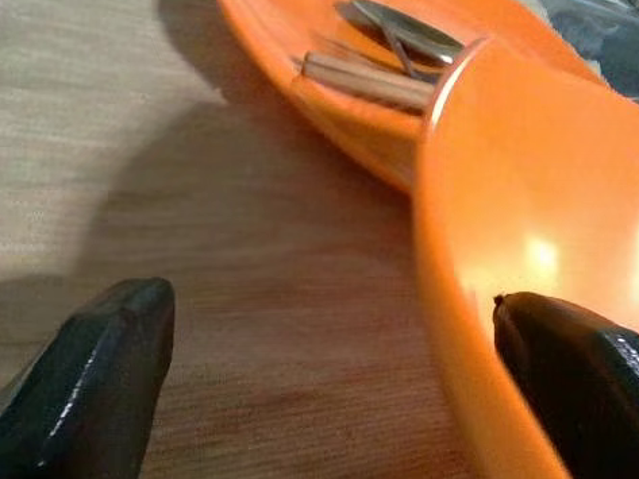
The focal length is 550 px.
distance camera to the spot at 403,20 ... 265 mm.
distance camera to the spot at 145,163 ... 150 mm.
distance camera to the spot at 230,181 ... 158 mm.
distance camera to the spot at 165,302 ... 92 mm.
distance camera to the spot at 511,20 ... 326 mm.
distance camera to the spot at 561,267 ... 141 mm.
